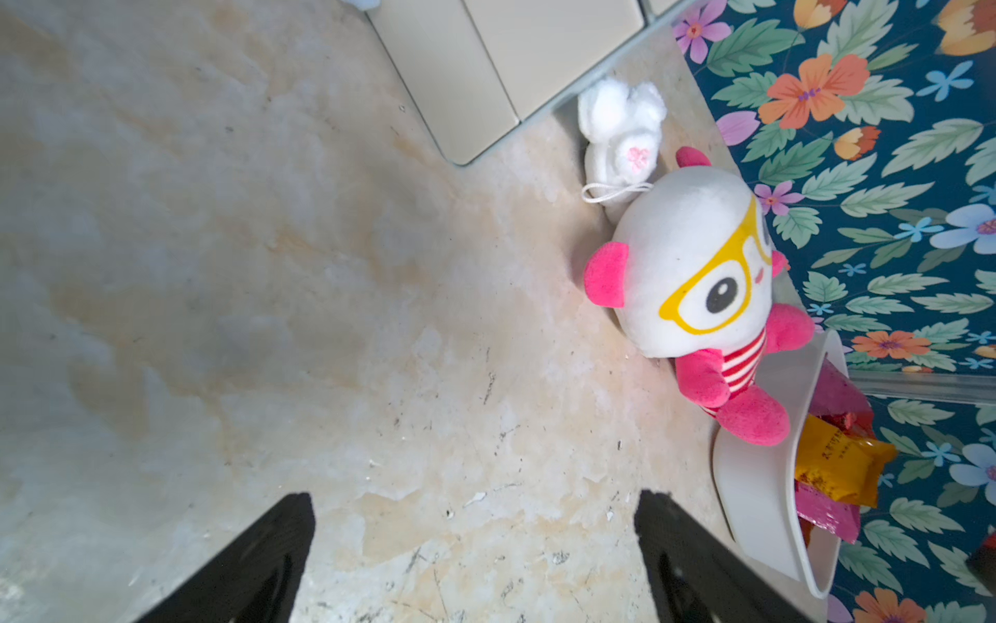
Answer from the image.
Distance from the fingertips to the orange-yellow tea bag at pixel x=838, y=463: 35.3 cm.
